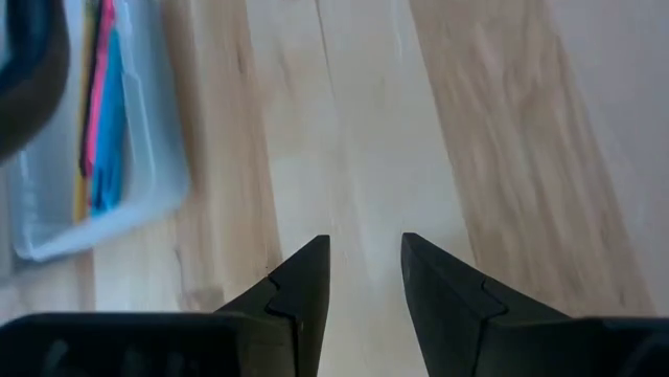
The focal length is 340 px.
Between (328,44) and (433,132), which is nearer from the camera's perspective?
(433,132)

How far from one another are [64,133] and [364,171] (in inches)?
10.07

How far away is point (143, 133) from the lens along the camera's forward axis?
17.7 cm

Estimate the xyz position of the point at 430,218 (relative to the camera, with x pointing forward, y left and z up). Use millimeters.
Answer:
(135, -37, -10)

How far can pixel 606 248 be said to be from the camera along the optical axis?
0.353 ft

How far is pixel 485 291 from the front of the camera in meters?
0.067

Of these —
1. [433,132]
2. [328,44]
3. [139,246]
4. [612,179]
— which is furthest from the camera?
[139,246]

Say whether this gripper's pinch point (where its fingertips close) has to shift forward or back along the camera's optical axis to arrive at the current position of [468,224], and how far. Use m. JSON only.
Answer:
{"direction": "forward", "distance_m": 0.018}

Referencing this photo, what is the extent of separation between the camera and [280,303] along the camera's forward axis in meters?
0.063

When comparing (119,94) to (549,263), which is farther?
(119,94)

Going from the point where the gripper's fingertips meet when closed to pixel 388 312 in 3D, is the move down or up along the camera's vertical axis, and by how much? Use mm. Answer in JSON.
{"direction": "down", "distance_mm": 31}

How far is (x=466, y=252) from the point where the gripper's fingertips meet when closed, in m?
0.043

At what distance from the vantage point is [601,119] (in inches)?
4.35

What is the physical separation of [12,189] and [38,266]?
8.9cm

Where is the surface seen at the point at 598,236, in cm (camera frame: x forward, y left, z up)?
(10.9, -8.5, -1.4)

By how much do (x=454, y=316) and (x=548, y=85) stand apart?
3.74 inches

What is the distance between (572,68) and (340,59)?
9.4cm

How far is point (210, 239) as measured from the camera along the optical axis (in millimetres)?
192

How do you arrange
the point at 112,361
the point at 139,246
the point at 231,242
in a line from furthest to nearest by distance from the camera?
the point at 139,246, the point at 231,242, the point at 112,361

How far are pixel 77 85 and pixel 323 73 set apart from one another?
22.9 centimetres

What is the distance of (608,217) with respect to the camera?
0.108 meters

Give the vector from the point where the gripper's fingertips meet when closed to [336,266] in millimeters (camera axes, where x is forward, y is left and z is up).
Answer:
(43, 11, -14)

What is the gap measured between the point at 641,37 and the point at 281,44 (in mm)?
148

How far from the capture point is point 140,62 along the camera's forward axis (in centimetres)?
18.9

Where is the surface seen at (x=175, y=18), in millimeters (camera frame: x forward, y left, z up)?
(225, 108, 116)

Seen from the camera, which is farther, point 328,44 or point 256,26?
point 256,26

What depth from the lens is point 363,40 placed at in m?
0.155
